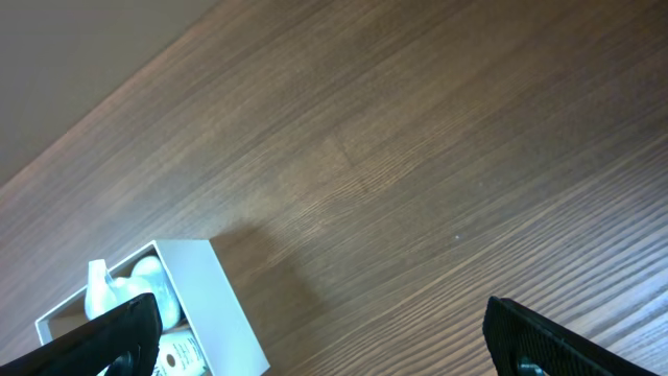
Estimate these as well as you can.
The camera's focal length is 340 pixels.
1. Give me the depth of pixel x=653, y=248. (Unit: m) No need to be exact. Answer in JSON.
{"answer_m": 0.35}
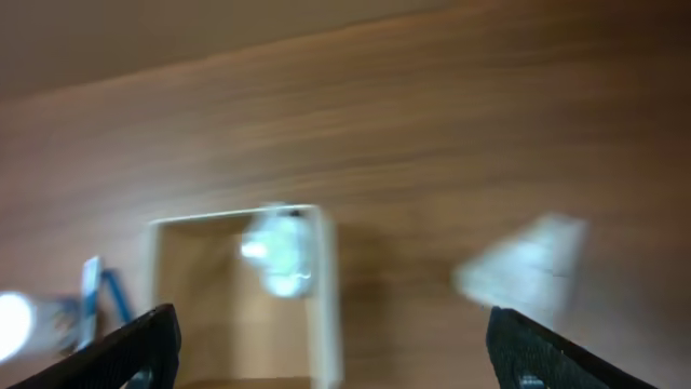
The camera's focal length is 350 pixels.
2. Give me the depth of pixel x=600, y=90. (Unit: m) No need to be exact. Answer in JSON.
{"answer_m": 0.45}
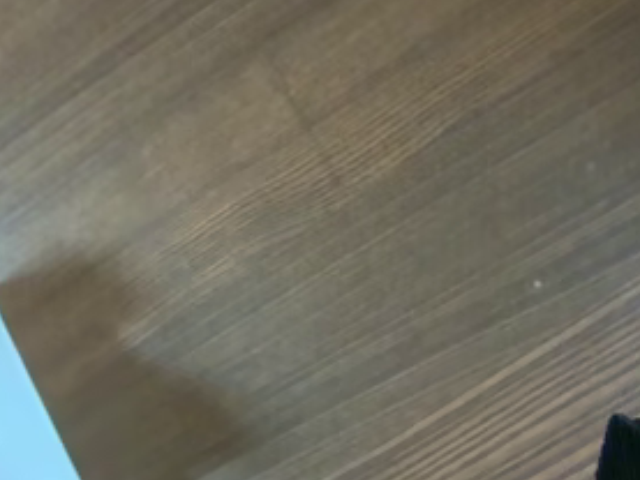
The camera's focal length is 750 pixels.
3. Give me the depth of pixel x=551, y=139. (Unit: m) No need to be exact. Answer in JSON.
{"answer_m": 0.41}
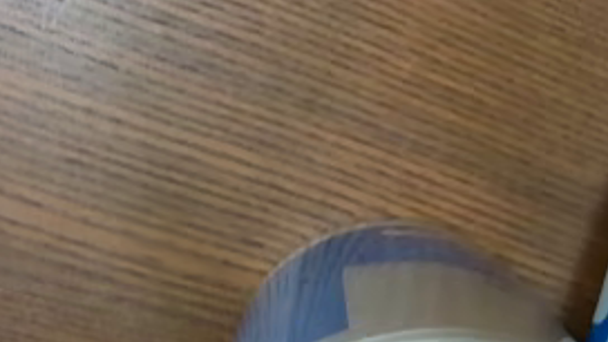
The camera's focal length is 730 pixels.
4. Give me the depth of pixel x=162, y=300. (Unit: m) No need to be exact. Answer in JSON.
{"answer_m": 0.17}
